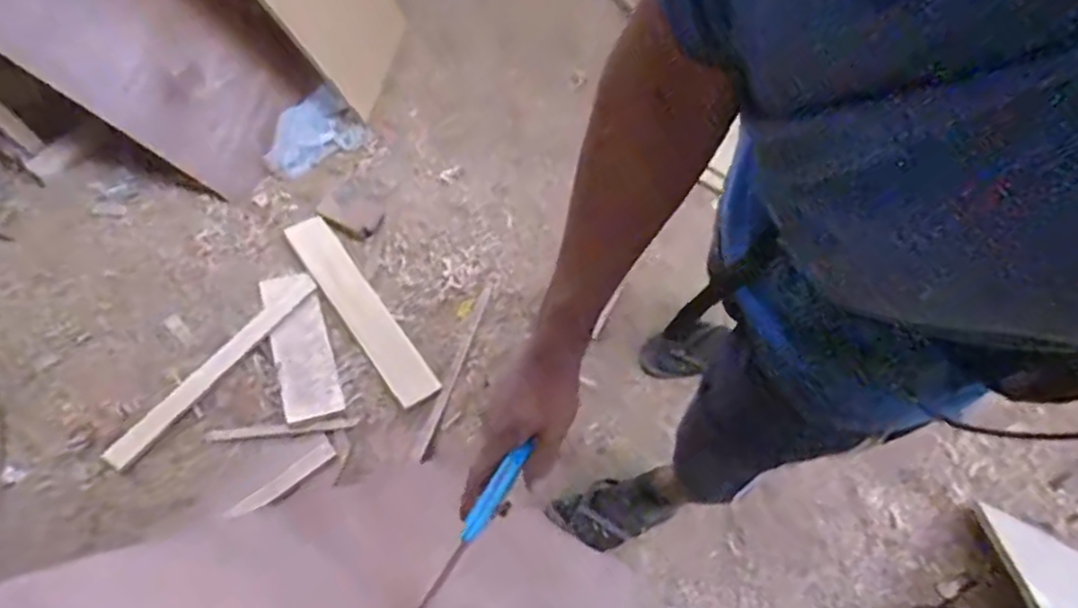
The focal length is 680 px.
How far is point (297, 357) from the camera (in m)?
1.400
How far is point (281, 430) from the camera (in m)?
1.322
